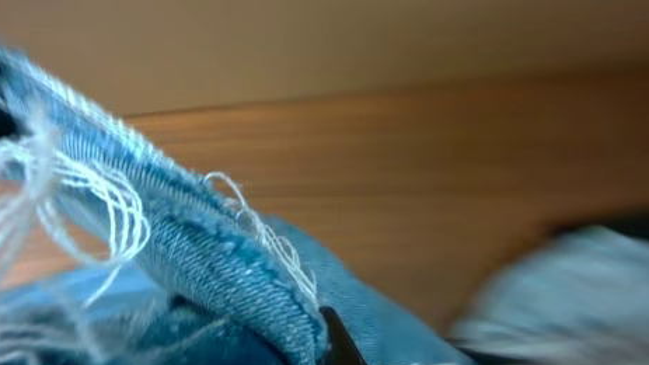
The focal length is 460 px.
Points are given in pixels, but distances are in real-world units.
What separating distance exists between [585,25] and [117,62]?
435 millimetres

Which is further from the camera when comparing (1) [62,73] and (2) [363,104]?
(2) [363,104]

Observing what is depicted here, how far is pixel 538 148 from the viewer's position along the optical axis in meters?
0.50

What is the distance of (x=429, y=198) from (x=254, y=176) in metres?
0.18

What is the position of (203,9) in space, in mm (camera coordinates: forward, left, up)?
(332, 91, 131)

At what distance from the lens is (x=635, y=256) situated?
45.4 centimetres

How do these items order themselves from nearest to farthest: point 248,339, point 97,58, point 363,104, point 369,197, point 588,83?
point 248,339
point 97,58
point 369,197
point 363,104
point 588,83

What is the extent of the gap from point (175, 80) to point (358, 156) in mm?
194

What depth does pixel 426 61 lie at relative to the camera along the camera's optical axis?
45.4 cm

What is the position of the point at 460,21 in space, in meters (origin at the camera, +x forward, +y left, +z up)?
(0.403, -0.120, 0.142)

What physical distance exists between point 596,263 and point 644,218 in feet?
0.27

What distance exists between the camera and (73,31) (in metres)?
0.33

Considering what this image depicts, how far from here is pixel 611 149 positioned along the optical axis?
0.50 m

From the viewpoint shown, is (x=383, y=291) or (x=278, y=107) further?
(x=278, y=107)

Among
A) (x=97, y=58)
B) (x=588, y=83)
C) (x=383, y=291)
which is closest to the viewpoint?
(x=97, y=58)

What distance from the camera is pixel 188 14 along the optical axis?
33.6 cm

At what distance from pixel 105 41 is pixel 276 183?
200 mm

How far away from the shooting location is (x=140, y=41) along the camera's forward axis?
0.35 metres

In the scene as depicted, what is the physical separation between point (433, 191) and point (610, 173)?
19.2 cm

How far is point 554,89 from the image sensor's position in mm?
526

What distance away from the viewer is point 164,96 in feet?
1.43

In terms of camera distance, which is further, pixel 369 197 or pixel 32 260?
pixel 369 197

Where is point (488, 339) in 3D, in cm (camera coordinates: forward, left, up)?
(41.1, -14.2, -13.5)
